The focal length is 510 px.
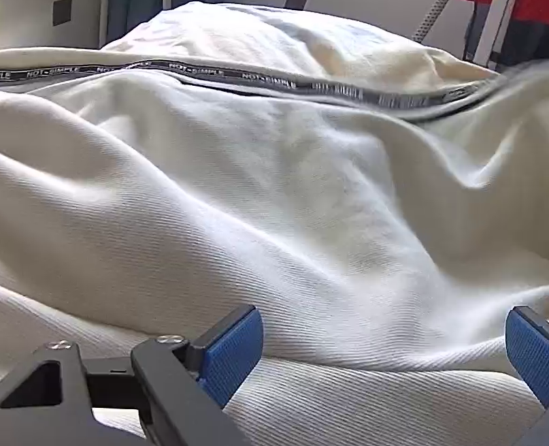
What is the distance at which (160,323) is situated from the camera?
0.562ft

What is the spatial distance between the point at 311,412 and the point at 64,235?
108 millimetres

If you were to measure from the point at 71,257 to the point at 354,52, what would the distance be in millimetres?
359

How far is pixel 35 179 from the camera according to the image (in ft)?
0.632

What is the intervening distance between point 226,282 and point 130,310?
37mm

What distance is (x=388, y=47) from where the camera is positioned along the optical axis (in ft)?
1.548

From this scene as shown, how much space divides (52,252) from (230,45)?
0.304 metres

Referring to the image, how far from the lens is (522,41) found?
4.137 ft

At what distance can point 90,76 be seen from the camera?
315 mm

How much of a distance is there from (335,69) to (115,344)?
34.1 cm

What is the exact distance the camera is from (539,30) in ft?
4.112

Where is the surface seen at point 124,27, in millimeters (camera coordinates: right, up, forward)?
(-611, 731, 1808)

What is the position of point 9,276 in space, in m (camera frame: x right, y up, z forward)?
(-0.100, -0.021, 0.169)

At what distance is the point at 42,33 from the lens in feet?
5.173

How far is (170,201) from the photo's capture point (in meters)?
0.198

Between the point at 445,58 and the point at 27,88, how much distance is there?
402 mm

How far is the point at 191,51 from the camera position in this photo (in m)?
0.413

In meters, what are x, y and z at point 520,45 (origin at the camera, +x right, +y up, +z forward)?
(0.693, 0.515, 1.267)
